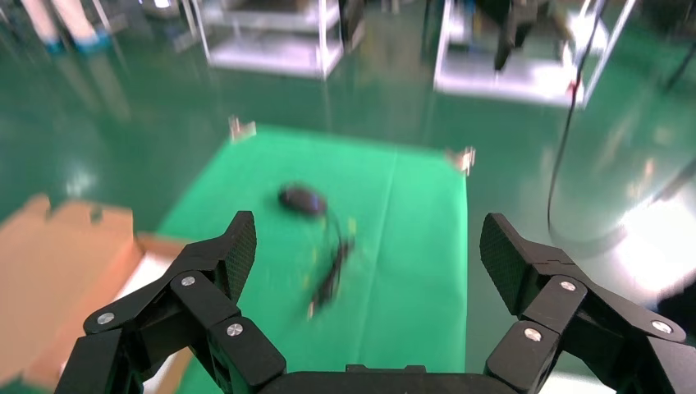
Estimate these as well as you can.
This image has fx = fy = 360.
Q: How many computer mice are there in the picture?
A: One mouse.
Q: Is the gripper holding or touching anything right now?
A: No, its jaws are open and nothing is between them.
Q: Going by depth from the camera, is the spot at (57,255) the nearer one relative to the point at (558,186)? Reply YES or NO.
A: YES
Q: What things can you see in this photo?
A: A computer mouse with its cable, a green cloth, an open cardboard box, white metal racks and the black gripper.
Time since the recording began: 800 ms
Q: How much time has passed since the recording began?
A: 800 ms
